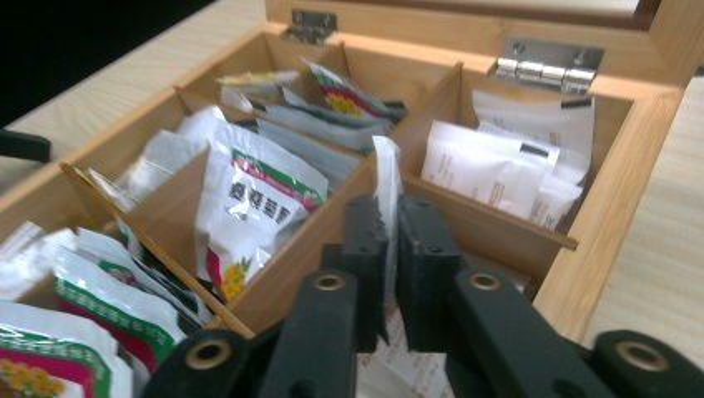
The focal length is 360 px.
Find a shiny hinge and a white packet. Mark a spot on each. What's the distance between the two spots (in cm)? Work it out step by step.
Shiny hinge: pixel (548, 65), depth ≈ 14.7 cm
White packet: pixel (490, 168), depth ≈ 14.2 cm
Gap in the image plane ≈ 5.0 cm
Depth gap = 14.7 − 14.2 = 0.5 cm
Distance = √(gap in the image plane² + depth gap²) = √(5.0² + 0.5²) = 5.0 cm
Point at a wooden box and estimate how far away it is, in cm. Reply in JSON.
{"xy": [417, 50], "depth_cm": 17.6}
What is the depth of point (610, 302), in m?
0.155
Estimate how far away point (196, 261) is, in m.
0.170
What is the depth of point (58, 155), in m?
0.335
